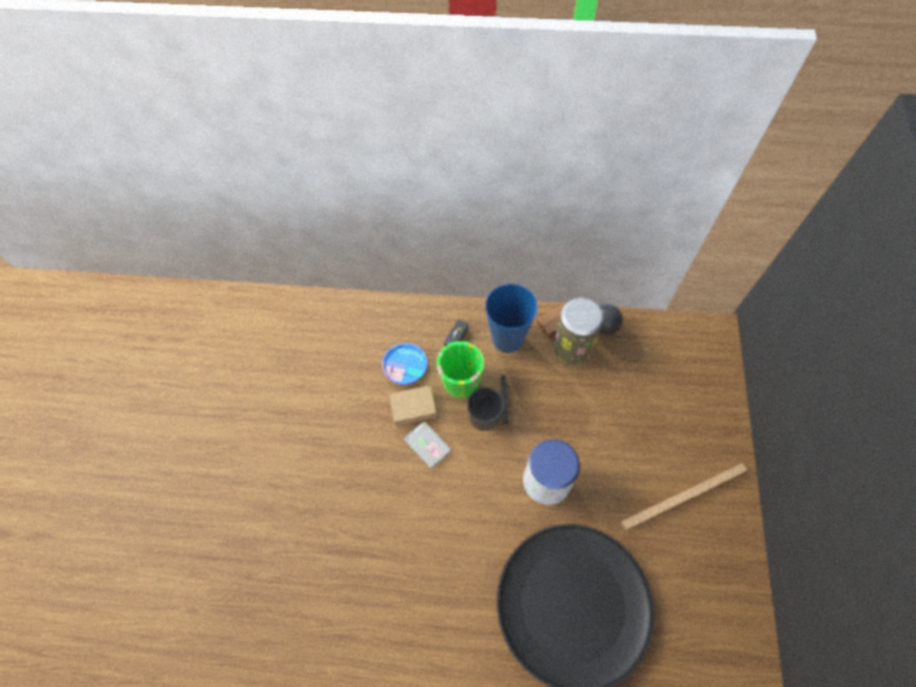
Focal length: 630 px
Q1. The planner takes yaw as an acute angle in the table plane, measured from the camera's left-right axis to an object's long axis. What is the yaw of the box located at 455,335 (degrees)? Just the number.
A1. 61

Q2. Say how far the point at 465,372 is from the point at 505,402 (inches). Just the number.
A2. 3.6

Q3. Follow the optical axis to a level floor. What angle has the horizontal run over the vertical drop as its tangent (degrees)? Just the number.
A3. 26

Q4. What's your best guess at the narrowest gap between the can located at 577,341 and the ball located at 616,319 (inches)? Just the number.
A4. 0.5

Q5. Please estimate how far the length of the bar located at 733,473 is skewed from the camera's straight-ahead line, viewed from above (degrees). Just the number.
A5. 68

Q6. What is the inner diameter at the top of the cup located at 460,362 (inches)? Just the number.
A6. 2.6

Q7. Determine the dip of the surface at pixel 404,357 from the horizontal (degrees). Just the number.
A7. 1

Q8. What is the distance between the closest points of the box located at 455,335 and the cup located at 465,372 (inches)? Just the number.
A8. 1.2

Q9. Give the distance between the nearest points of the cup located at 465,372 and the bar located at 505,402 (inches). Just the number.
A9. 1.5

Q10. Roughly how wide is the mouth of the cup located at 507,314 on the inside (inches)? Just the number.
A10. 3.2

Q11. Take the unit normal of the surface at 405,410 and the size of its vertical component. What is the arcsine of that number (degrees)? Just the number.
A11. 89

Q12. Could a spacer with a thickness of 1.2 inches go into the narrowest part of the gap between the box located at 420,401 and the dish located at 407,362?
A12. no

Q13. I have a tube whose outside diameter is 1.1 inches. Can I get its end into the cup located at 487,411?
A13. yes

